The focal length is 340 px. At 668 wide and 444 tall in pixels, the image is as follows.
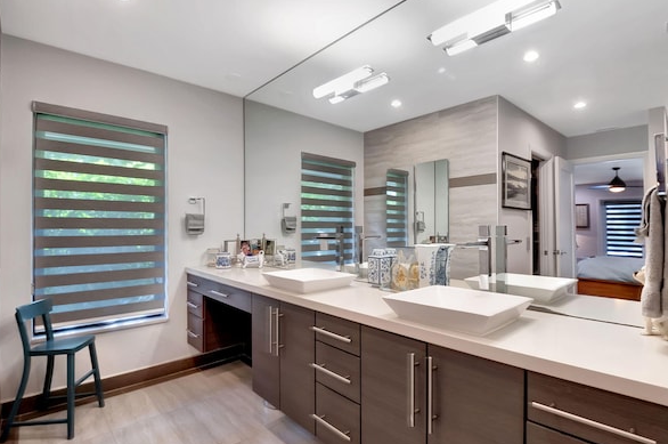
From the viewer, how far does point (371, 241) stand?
7.48ft

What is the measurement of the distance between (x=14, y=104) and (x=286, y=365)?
2.41 meters

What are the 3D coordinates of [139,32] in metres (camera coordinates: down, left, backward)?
(-1.23, 1.27, -2.16)

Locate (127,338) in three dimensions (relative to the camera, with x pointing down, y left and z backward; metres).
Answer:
(0.90, 1.61, -2.59)

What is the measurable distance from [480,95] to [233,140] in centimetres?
230

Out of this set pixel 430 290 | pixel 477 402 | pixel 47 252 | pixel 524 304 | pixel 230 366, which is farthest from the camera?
pixel 230 366

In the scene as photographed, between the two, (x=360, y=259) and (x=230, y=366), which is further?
(x=230, y=366)

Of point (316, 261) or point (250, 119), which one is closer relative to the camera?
point (316, 261)

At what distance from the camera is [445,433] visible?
1180mm

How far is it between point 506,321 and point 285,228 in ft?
6.60

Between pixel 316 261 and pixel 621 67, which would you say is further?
pixel 316 261

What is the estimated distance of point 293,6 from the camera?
1.94m

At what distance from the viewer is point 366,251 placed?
230 cm

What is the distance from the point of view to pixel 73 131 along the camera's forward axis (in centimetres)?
237

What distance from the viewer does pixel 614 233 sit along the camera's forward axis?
1318mm

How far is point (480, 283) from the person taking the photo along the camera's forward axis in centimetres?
170

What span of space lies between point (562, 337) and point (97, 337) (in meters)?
2.86

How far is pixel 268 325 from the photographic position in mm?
1923

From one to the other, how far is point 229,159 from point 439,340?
2.66m

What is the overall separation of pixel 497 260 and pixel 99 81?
294cm

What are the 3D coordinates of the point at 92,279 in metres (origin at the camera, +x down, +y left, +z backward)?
(0.42, 1.78, -2.44)

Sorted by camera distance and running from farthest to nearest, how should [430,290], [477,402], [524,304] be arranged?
[430,290], [524,304], [477,402]

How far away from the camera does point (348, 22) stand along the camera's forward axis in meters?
2.12
